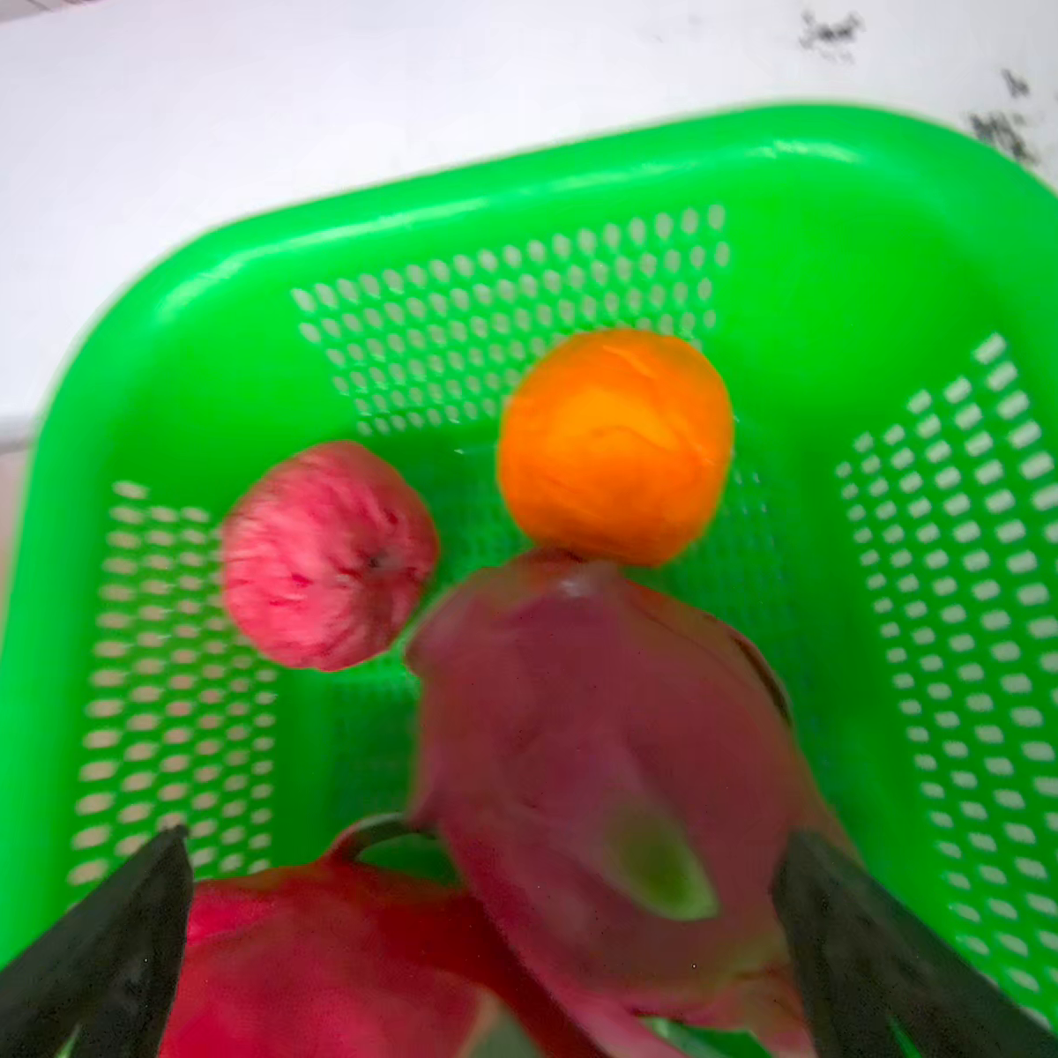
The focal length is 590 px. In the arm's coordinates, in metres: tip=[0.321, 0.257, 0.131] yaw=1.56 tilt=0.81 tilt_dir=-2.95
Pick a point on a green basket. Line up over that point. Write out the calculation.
Green basket: at (980, 556)
Spot straight below the gripper: (518, 834)
Offset right in the picture ≈ 0.115 m
Offset up in the picture ≈ 0.059 m
Picture right, in the arm's axes = (cos(yaw), sin(yaw)) = (cos(1.56), sin(1.56)) = (0.011, 1.000)
Picture up, in the arm's axes = (-sin(yaw), cos(yaw)) = (-1.000, 0.011)
Move = offset right · picture right + offset up · picture up = 0.115 · (0.011, 1.000) + 0.059 · (-1.000, 0.011) = (-0.058, 0.116) m
New position = tip + move = (0.321, 0.257) + (-0.058, 0.116) = (0.263, 0.373) m
Length of the move = √((-0.058)² + 0.116²) = 0.130 m
Already lined up (within 0.02 m)? 0.130 ≥ 0.02, so no
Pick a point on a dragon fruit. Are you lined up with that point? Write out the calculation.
Dragon fruit: at (616, 791)
Spot straight below the gripper: (518, 834)
Offset right in the picture ≈ 0.021 m
Offset up in the picture ≈ 0.008 m
Picture right, in the arm's axes = (cos(yaw), sin(yaw)) = (cos(1.56), sin(1.56)) = (0.011, 1.000)
Picture up, in the arm's axes = (-sin(yaw), cos(yaw)) = (-1.000, 0.011)
Move = offset right · picture right + offset up · picture up = 0.021 · (0.011, 1.000) + 0.008 · (-1.000, 0.011) = (-0.008, 0.021) m
New position = tip + move = (0.321, 0.257) + (-0.008, 0.021) = (0.313, 0.278) m
Length of the move = √((-0.008)² + 0.021²) = 0.022 m
Lined up (within 0.02 m)? 0.022 ≥ 0.02, so no
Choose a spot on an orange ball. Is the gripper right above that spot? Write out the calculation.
Orange ball: at (616, 420)
Spot straight below the gripper: (518, 834)
Offset right in the picture ≈ 0.026 m
Offset up in the picture ≈ 0.094 m
Picture right, in the arm's axes = (cos(yaw), sin(yaw)) = (cos(1.56), sin(1.56)) = (0.011, 1.000)
Picture up, in the arm's axes = (-sin(yaw), cos(yaw)) = (-1.000, 0.011)
Move = offset right · picture right + offset up · picture up = 0.026 · (0.011, 1.000) + 0.094 · (-1.000, 0.011) = (-0.094, 0.027) m
New position = tip + move = (0.321, 0.257) + (-0.094, 0.027) = (0.227, 0.284) m
Length of the move = √((-0.094)² + 0.027²) = 0.098 m
Lined up (within 0.02 m)? 0.098 ≥ 0.02, so no
